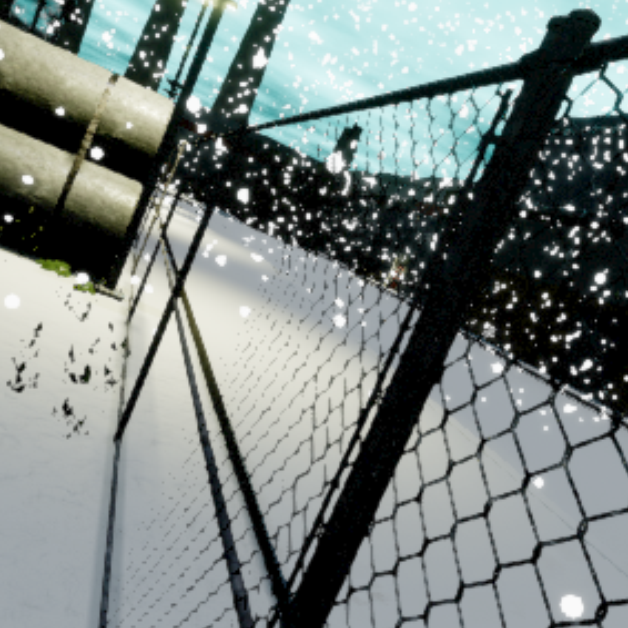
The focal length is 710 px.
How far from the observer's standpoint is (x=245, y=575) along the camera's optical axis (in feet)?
16.8

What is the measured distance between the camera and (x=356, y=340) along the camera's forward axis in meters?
19.2

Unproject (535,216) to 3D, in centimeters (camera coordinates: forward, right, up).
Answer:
(4539, 1434, 623)

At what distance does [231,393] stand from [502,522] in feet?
12.1

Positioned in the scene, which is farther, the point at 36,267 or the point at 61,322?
the point at 36,267

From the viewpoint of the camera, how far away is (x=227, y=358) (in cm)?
1093

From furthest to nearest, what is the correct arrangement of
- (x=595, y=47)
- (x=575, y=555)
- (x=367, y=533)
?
(x=575, y=555), (x=367, y=533), (x=595, y=47)

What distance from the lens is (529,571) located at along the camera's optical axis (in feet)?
23.6

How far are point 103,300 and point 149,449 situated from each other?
5950mm

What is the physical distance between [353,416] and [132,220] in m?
5.25

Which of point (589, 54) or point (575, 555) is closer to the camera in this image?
point (589, 54)

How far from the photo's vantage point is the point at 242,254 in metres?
32.5

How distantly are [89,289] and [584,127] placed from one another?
133 feet

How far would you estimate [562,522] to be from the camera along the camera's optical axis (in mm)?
9637

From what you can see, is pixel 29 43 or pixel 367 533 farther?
pixel 29 43

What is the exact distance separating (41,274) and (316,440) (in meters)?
6.16

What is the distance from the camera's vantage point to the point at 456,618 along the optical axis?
5494 mm

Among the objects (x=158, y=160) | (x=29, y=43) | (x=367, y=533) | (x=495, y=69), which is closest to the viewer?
(x=367, y=533)

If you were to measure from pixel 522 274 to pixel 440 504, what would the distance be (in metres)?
41.2

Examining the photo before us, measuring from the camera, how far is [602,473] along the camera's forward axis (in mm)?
16636

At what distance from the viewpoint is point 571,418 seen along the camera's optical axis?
25553 millimetres

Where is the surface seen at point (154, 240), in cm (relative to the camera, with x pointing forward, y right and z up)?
(2471, -547, 250)

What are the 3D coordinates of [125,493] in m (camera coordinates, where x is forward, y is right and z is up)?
(5.60, -1.47, -1.42)
